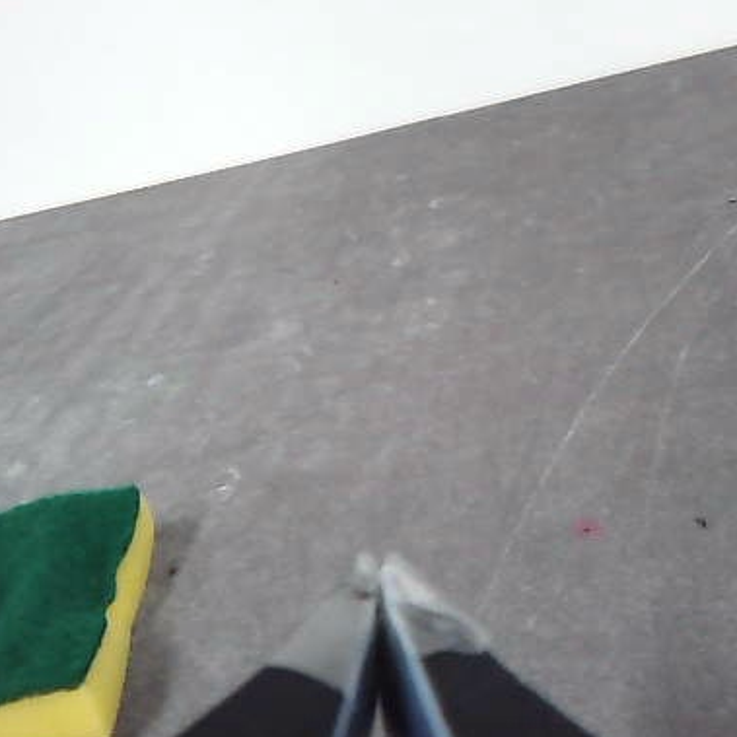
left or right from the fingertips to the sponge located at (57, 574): Left.
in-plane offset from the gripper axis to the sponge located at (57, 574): 4.4 inches left; 3.5 inches down.
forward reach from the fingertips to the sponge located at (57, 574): 5.9 inches.
